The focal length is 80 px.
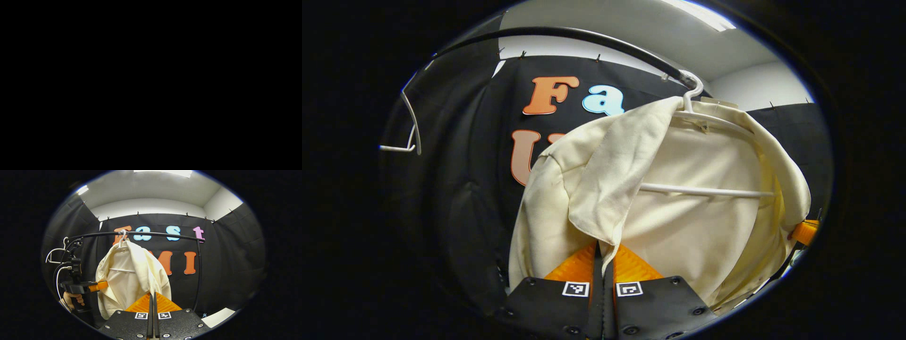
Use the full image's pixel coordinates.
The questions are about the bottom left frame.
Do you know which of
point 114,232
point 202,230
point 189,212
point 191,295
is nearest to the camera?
point 114,232

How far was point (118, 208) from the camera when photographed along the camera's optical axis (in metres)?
1.245

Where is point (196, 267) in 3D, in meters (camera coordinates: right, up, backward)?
(0.611, -0.161, -0.872)

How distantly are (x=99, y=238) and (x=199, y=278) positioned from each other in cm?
135.5

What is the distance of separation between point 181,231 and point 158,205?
84.2cm

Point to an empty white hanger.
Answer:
[55,252]

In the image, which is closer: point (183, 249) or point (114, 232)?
point (114, 232)

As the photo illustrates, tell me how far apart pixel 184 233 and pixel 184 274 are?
657 millimetres

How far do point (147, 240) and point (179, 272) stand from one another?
64.1 centimetres

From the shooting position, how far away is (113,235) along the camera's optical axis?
1.074 metres

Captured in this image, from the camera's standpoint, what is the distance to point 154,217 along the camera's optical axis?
1092mm

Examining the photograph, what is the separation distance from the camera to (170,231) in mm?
1009

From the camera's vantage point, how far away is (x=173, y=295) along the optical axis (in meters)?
0.814

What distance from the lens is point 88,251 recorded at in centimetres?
77.8

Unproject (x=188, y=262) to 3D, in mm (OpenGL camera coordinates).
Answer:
(478, -86, -896)

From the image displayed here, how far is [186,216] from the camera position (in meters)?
1.043

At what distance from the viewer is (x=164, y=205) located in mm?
1208

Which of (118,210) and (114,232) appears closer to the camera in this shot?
(114,232)
